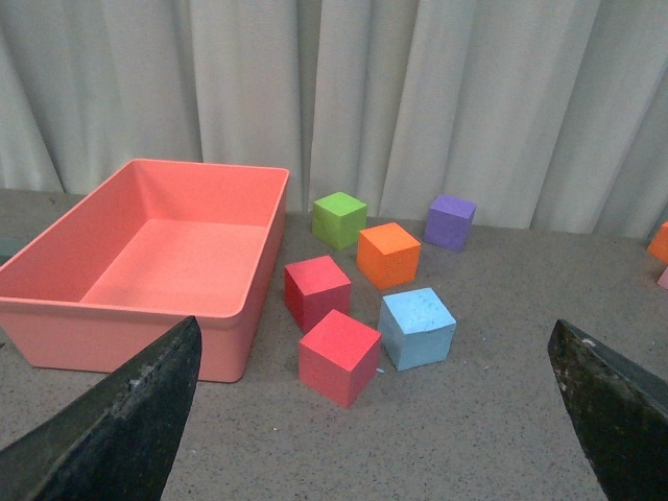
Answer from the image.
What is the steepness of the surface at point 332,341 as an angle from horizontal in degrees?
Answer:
0
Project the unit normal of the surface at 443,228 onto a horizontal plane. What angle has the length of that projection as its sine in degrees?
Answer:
90
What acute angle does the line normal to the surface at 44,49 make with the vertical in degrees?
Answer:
89
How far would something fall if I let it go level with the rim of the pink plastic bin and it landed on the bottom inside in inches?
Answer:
3.9
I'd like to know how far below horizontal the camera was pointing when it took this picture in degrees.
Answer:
33
